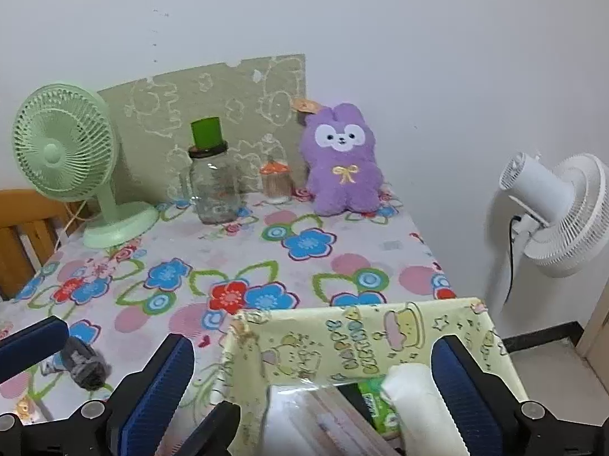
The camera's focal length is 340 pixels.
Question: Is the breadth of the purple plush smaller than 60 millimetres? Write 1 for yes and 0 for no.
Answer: 0

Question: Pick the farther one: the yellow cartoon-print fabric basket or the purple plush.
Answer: purple plush

